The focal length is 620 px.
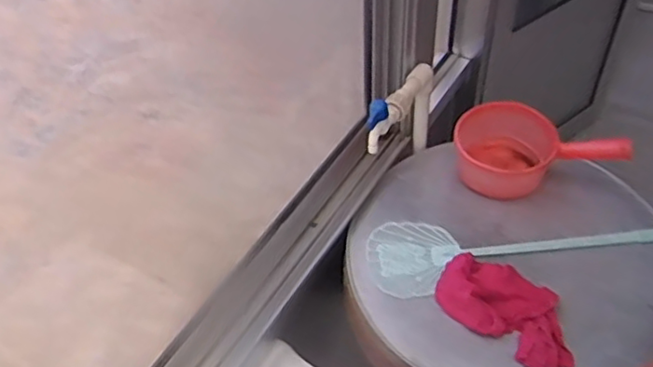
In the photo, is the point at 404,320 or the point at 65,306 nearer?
the point at 404,320

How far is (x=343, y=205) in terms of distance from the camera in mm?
1090

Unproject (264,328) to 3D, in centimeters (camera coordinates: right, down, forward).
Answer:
(-9.8, 22.9, 98.6)

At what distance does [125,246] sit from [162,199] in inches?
8.03

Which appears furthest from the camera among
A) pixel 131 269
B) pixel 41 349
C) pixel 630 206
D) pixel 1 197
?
pixel 1 197

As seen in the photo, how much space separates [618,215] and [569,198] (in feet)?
0.263

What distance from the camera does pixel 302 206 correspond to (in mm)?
1042

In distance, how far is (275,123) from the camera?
7.495 ft

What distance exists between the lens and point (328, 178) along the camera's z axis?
1085mm

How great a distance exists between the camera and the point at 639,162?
6.879 ft

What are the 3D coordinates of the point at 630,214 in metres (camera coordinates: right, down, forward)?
(0.510, 0.052, 1.061)

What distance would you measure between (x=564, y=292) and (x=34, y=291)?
4.711 ft

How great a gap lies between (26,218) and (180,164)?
504mm

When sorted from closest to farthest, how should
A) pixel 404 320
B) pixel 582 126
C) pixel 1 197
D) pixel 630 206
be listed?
1. pixel 404 320
2. pixel 630 206
3. pixel 1 197
4. pixel 582 126

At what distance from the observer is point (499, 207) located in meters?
1.081

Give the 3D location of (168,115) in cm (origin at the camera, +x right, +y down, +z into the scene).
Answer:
(-58.4, -25.3, 229.0)

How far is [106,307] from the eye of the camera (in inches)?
64.56

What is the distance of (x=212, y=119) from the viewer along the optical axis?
2.195 metres

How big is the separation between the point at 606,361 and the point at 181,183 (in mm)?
1441

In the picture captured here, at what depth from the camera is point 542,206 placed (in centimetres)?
108.1

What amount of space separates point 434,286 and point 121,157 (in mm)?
1477

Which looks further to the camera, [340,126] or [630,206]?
[340,126]

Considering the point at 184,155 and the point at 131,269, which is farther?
the point at 184,155
